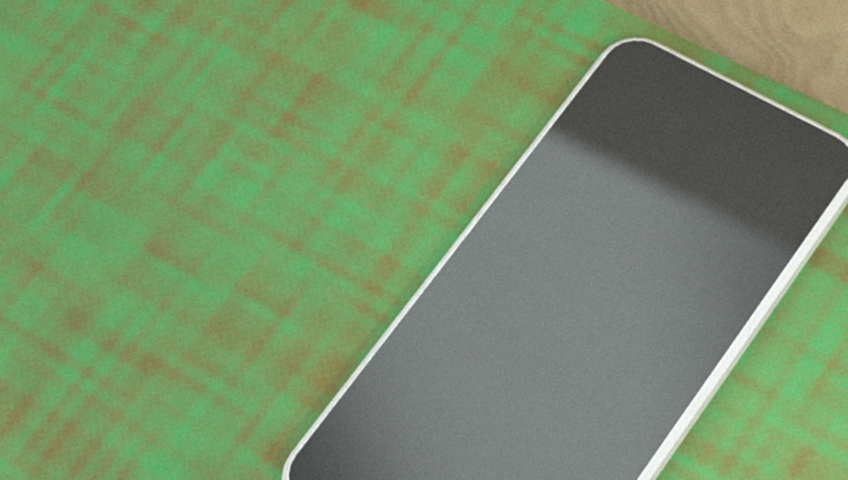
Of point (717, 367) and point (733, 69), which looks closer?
point (717, 367)

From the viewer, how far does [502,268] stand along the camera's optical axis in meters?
0.48

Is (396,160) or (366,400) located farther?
(396,160)

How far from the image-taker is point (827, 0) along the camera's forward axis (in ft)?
1.52

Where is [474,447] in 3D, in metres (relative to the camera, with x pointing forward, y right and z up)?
(0.460, 0.012, -0.050)

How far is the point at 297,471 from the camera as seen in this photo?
46.3 cm

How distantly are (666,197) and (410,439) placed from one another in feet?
0.30

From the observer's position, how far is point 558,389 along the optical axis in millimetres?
464

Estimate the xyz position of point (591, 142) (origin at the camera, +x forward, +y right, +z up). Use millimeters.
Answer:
(497, 44, 25)

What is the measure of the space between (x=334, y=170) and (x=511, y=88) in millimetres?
53

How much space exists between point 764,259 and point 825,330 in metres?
0.02

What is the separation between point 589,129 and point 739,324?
0.223 feet

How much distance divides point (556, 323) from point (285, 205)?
84mm

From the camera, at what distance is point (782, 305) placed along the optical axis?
1.563ft

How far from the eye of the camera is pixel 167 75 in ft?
1.75

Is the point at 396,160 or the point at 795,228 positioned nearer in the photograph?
the point at 795,228

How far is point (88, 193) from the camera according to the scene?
0.52m

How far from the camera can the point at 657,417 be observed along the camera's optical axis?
0.46 metres

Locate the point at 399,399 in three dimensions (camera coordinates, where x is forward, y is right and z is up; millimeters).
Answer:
(469, -6, -39)

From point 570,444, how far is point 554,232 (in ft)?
0.19

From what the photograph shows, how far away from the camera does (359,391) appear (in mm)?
471
